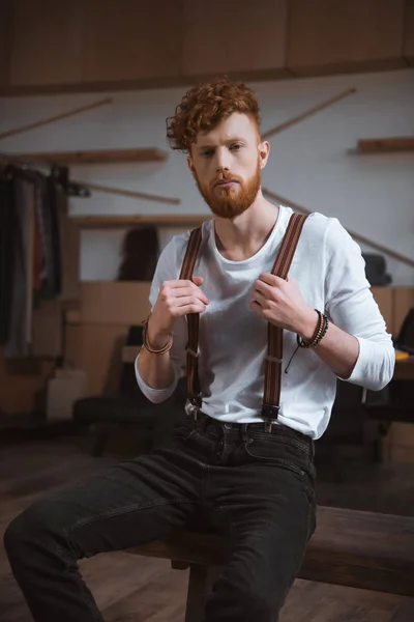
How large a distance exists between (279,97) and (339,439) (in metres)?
2.51

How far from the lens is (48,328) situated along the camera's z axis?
5.38m

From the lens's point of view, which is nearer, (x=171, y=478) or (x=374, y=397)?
(x=171, y=478)

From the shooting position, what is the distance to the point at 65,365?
5598 mm

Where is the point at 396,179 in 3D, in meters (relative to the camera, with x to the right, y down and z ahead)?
(1.21, -0.83, 4.98)

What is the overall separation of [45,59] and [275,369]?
15.4ft

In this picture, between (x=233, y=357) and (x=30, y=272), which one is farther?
(x=30, y=272)

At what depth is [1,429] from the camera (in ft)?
15.9

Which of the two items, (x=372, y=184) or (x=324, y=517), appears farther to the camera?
(x=372, y=184)

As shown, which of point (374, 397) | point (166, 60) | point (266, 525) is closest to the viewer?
point (266, 525)

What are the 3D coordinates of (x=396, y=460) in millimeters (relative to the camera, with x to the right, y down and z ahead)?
(1129, 889, 4656)

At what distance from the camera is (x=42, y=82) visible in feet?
18.5

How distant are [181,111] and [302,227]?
37 cm

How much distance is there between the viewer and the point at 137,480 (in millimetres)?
1563

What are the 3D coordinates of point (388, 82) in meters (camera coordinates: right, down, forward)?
(1.16, -1.46, 5.00)

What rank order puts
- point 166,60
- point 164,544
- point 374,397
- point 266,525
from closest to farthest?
point 266,525
point 164,544
point 374,397
point 166,60

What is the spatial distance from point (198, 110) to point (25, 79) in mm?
4416

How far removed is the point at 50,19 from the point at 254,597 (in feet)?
17.1

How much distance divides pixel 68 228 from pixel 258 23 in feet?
6.18

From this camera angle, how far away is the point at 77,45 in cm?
553

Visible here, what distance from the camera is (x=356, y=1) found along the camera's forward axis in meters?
4.89

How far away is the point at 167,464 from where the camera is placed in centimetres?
159

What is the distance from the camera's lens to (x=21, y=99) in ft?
19.5
